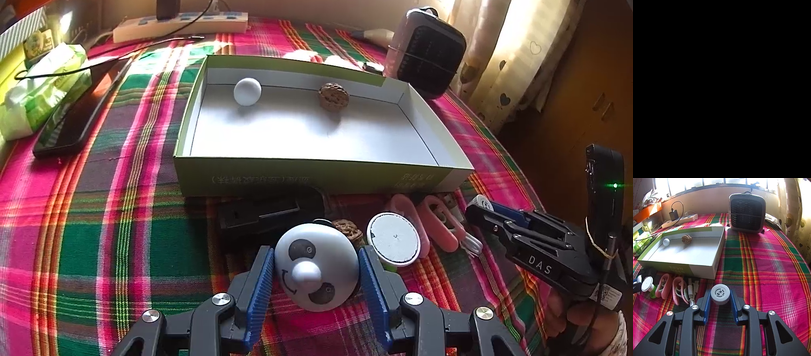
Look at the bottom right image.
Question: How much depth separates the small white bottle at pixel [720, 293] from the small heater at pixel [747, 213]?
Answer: Roughly 3.7 in

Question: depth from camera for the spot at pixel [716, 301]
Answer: Roughly 4.1 in

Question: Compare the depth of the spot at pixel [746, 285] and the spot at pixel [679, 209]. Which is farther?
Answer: The spot at pixel [679, 209]

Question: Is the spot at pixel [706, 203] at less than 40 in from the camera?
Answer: Yes

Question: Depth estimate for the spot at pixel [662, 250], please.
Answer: Roughly 8.8 in

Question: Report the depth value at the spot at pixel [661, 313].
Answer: Roughly 4.0 in

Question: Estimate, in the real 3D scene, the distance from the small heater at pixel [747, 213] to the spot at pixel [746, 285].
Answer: Roughly 7.9 in

